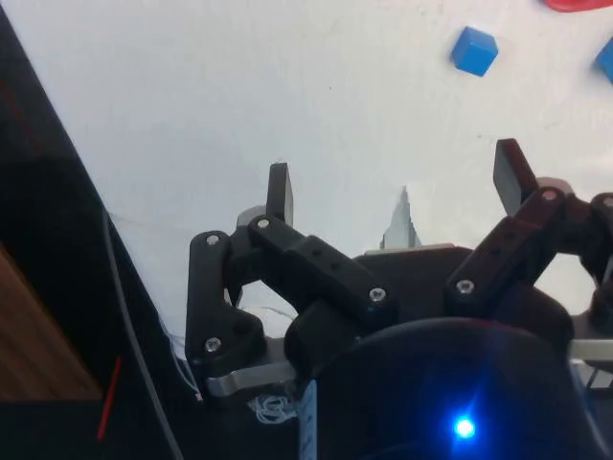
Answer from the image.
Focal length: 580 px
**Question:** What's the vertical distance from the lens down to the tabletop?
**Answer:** ~51.5 cm

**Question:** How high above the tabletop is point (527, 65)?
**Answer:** ~0.0 cm

